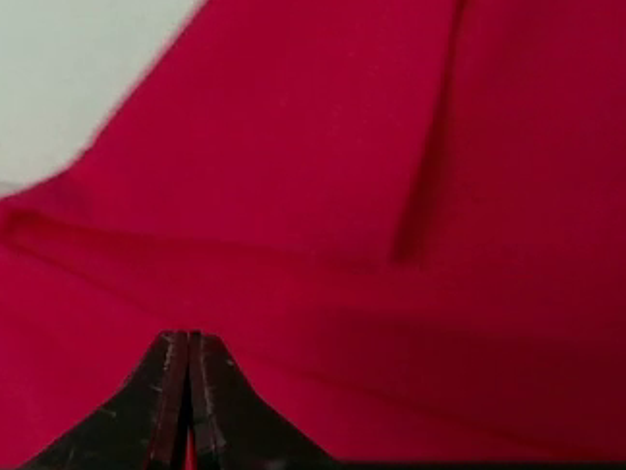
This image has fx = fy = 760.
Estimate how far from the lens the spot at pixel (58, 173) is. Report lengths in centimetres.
21.0 cm
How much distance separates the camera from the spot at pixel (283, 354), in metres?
0.187 m
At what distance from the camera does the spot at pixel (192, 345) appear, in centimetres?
13.1 cm
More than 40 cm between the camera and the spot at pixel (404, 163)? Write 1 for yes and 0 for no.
0
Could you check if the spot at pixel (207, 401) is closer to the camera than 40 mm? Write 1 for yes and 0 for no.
0
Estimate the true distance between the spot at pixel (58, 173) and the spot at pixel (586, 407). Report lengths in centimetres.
14.5 cm
